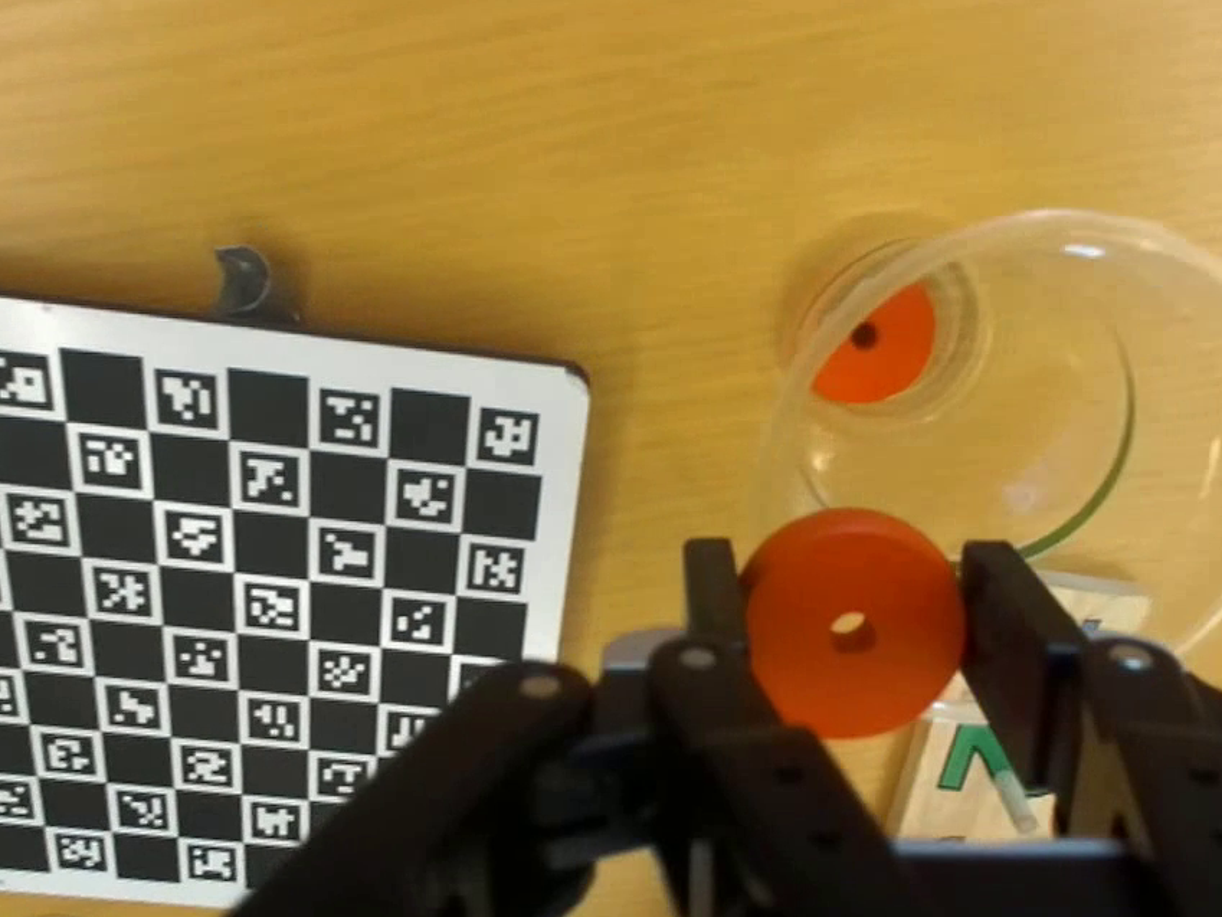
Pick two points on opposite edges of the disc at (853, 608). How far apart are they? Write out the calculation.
Real size: about 3.7 cm
Opposite edges: (839, 509), (871, 735)
Size in pixels = sqrt((871 - 839)^2 + (735 - 509)^2) = 228 px
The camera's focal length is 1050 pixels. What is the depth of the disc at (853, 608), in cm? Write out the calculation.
Distance from the camera = focal length * real size / size in pixels = 1050 * 3.7 / 228 = 17.0 cm
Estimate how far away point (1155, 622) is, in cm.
31.7
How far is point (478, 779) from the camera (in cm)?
10.1
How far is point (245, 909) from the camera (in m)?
0.086
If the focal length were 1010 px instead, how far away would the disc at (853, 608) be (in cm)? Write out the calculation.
Distance from the camera = focal length * real size / size in pixels = 1010 * 3.7 / 228 = 16.4 cm
